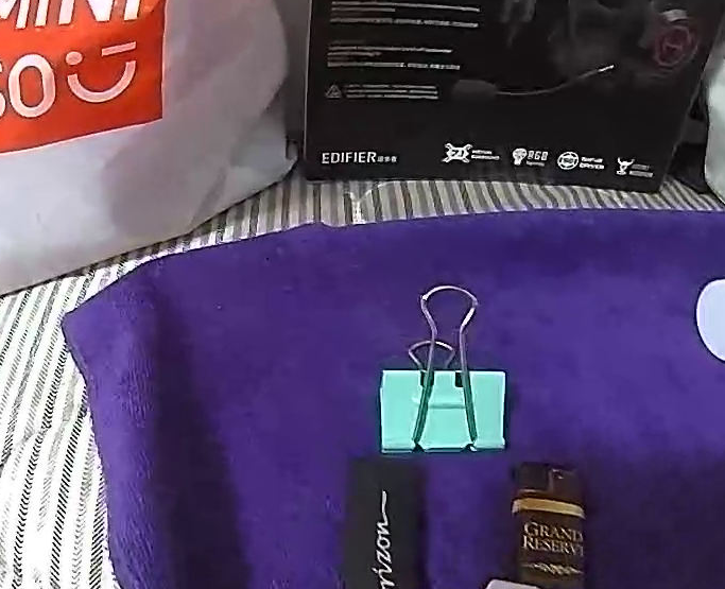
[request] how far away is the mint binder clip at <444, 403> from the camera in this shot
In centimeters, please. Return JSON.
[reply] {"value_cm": 21.1}
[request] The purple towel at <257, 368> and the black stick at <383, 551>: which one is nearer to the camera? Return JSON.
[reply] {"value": "black stick"}
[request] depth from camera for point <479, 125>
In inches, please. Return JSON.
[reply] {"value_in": 13.3}
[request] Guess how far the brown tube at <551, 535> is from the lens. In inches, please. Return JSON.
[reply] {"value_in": 6.9}
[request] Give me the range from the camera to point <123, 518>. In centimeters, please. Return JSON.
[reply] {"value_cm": 16.0}
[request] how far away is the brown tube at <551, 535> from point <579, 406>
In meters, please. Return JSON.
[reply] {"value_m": 0.064}
